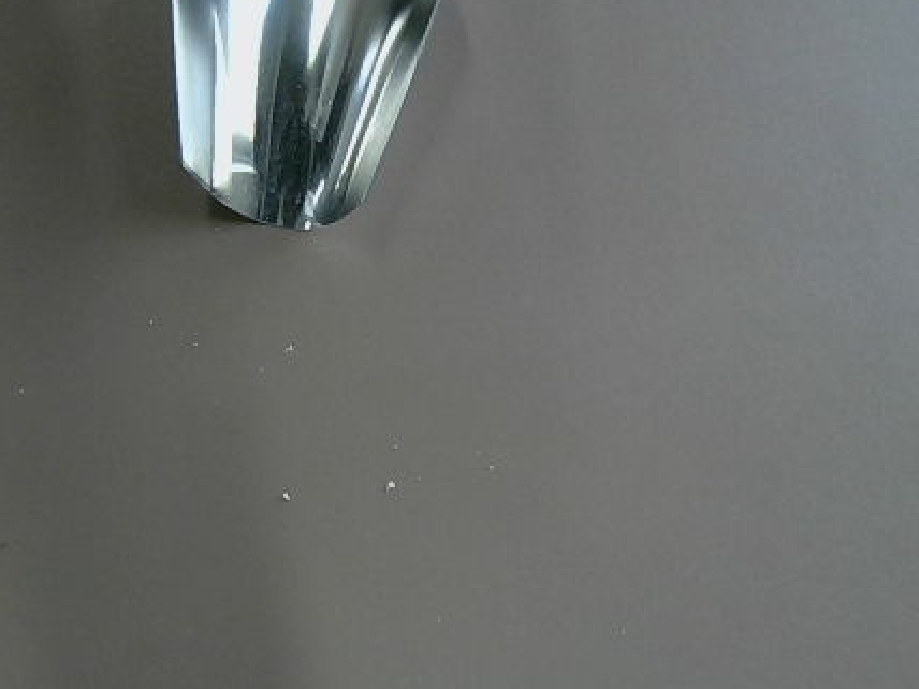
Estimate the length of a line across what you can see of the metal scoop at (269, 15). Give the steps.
Physical size ≈ 9.2 cm
Edge pixels: (172, 15), (434, 15)
Size in the image = 434 − 172 = 262 px
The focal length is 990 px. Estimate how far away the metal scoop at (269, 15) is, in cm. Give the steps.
Depth = focal length × physical size ÷ size in the image = 990 × 9.2 ÷ 262 = 34.8 cm
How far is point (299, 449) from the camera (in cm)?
37.3
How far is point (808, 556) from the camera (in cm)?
37.6
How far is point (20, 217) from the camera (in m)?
0.38
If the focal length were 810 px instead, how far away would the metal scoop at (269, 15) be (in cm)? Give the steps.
Depth = focal length × physical size ÷ size in the image = 810 × 9.2 ÷ 262 = 28.4 cm
